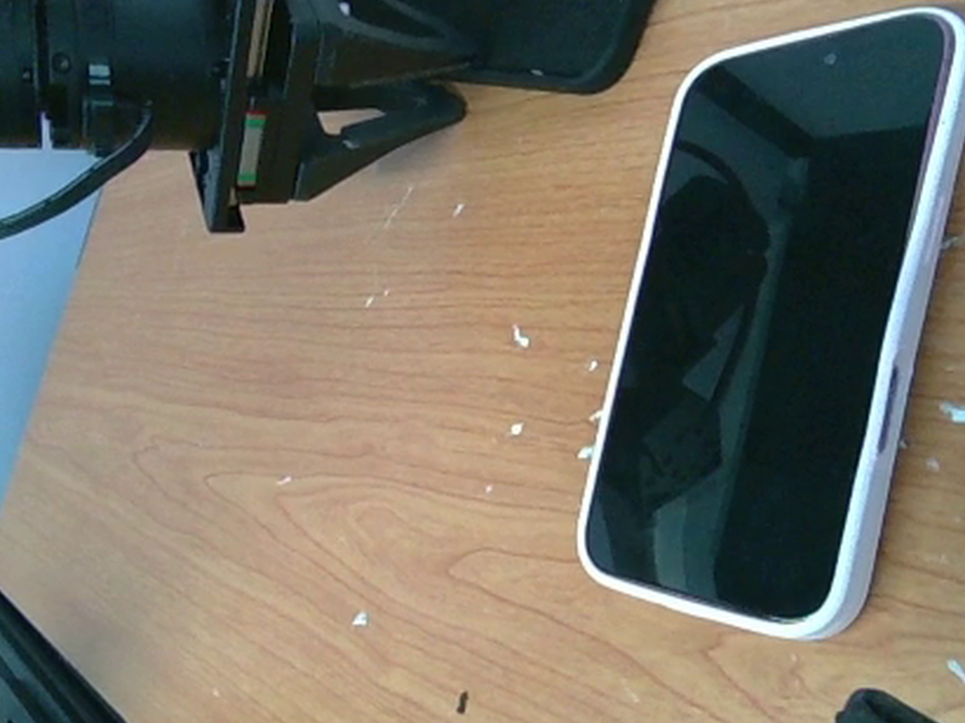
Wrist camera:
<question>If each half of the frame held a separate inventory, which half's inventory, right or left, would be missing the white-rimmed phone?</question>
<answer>Left</answer>
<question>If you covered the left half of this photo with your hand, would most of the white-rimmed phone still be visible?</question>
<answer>Yes</answer>
